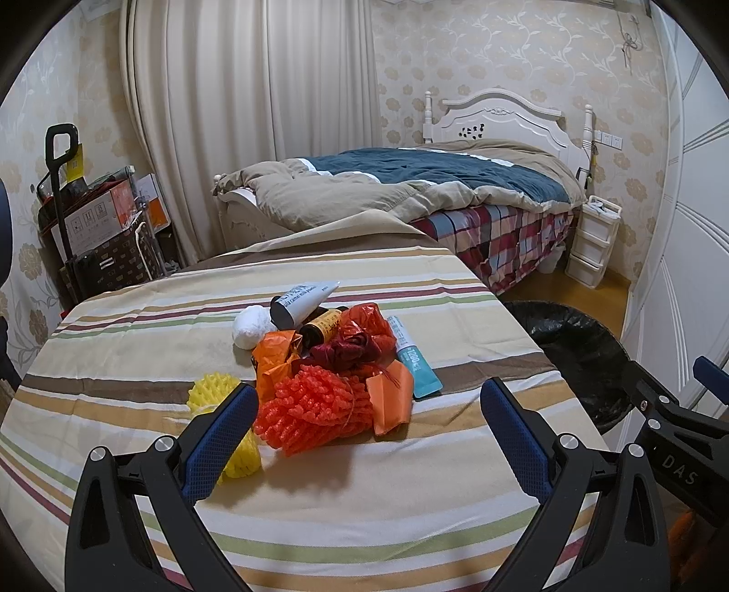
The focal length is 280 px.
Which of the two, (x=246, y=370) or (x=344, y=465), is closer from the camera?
(x=344, y=465)

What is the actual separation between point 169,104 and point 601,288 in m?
3.11

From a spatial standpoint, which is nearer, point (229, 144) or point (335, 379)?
point (335, 379)

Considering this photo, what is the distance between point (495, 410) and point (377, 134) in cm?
272.1

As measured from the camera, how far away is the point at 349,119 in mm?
2005

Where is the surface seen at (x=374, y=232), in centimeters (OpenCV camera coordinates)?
(1.3, -11.7, 43.7)

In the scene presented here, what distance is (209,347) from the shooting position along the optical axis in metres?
0.26

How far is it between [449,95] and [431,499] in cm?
282.4

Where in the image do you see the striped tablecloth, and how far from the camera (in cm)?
(136,345), 26.2 cm

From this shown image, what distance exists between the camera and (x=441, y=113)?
209.6 centimetres

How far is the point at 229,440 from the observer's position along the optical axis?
83 millimetres

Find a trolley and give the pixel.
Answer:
[55,190]

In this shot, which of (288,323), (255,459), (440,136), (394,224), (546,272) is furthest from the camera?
(440,136)

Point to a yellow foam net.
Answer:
[213, 396]

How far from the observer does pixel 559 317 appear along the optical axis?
41.1 centimetres

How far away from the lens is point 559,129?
1350mm

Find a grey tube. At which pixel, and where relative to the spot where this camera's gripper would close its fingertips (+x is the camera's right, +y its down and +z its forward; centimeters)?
[305, 300], offset (-5.4, -4.0, 11.4)

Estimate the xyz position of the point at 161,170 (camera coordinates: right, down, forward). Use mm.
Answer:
(-1310, -867, 1267)

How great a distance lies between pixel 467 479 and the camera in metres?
0.15

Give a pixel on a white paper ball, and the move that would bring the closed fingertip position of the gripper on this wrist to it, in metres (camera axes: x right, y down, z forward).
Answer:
(250, 326), offset (-0.107, -0.016, 0.113)

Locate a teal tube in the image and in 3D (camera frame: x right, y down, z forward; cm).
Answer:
[417, 359], at (4.3, 4.5, 23.0)

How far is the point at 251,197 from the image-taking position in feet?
2.79

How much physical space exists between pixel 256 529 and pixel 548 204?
1.31m
